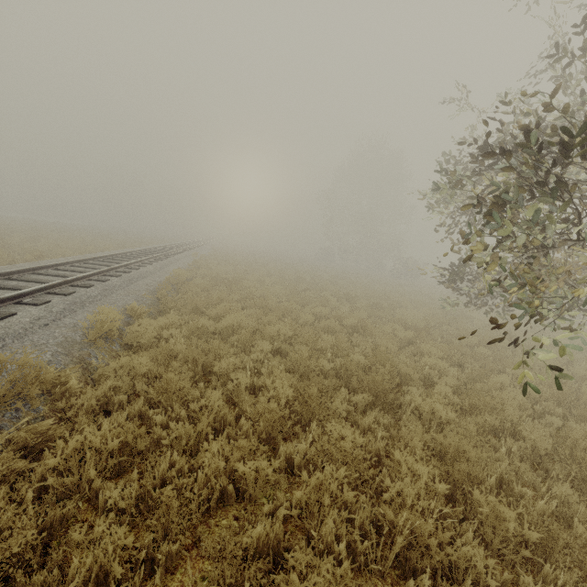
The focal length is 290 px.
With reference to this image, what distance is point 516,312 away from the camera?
67.5ft

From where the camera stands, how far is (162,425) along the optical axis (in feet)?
13.5

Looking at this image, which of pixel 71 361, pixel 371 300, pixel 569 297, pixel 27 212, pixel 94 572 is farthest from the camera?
pixel 27 212

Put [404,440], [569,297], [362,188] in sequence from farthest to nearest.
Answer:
[362,188] > [569,297] > [404,440]

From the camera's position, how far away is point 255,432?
416 centimetres

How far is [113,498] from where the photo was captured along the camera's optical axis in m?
2.84

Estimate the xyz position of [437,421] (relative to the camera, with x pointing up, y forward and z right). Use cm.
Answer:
(-210, 482, 236)

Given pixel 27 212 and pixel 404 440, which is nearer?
pixel 404 440

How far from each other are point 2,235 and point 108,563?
2413 cm

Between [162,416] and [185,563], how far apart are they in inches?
73.9

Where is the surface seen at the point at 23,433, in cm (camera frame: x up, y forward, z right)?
(-148, 310, -285)

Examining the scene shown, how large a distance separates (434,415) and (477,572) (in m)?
2.66

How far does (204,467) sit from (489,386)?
6332mm

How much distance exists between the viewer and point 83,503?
9.82ft

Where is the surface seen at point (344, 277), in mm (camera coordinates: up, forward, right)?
(1442, 26375, 4574)

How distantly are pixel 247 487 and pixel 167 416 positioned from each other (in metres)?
1.58

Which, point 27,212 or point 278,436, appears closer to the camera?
point 278,436

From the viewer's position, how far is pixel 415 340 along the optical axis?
31.1ft

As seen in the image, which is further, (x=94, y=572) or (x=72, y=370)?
(x=72, y=370)

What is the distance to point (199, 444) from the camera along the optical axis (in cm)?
373

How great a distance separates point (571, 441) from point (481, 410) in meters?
1.23

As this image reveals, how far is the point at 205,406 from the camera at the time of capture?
4609 mm

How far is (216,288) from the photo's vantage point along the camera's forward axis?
13.2 metres
